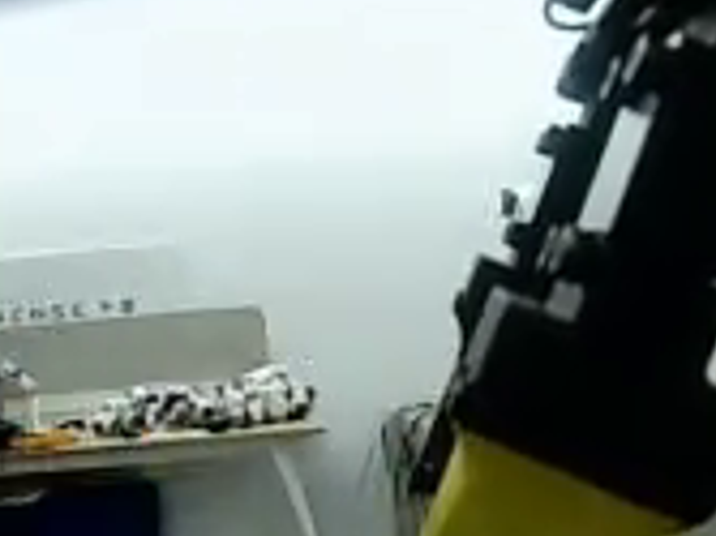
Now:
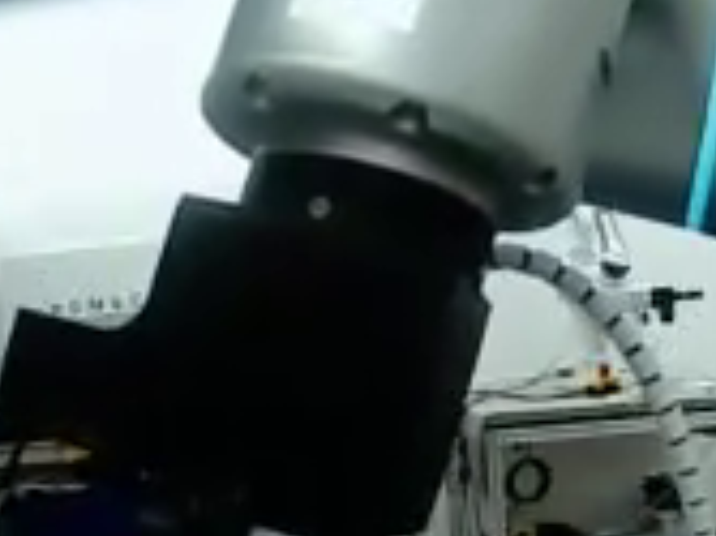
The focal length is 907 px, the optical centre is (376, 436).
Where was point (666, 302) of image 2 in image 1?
hidden
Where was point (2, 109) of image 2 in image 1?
out of view
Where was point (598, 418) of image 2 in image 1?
hidden
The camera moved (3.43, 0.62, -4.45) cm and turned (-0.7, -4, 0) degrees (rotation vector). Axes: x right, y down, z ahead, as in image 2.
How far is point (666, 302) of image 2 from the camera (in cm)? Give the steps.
Same point in image 1: hidden, so can't triangulate
Depth by eye: about 267.8 cm
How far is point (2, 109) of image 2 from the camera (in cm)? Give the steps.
Same point in image 1: out of view, so can't triangulate
Depth by eye: about 308.0 cm
